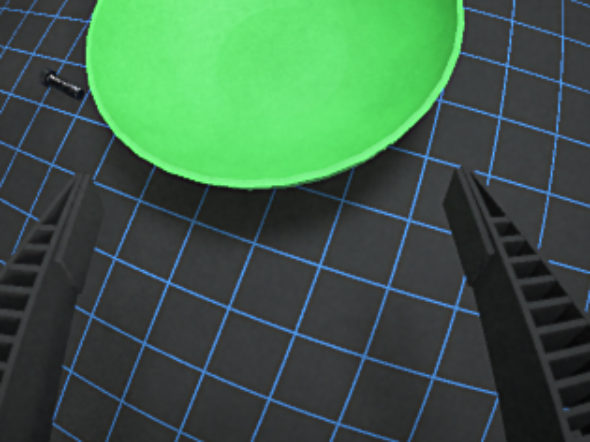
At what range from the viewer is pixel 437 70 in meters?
0.203

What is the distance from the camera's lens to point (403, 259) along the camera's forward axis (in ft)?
0.752

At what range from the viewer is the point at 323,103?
0.250 metres

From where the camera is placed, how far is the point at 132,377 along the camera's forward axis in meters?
0.230

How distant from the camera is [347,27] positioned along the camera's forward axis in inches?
10.19

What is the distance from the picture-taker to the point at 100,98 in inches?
8.02
